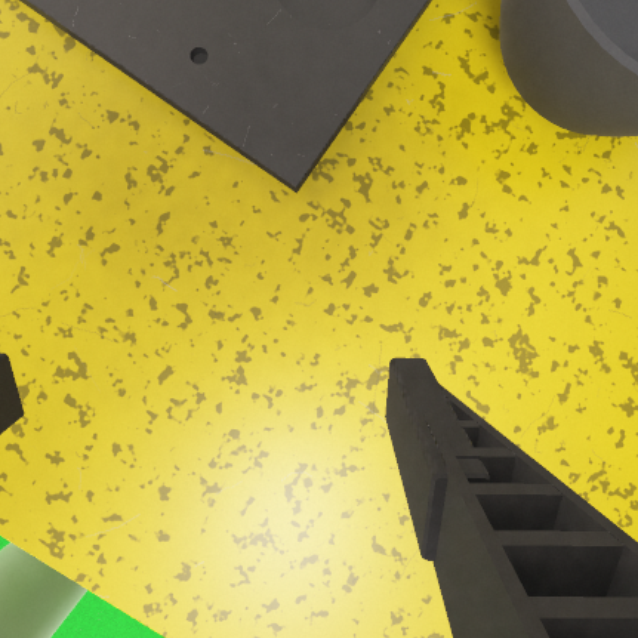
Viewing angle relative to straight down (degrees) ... 2
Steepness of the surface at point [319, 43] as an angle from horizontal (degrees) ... 0
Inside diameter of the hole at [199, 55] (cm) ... 0.8
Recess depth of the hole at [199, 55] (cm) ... 0.4
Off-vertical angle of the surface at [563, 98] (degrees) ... 16
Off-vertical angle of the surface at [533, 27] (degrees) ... 10
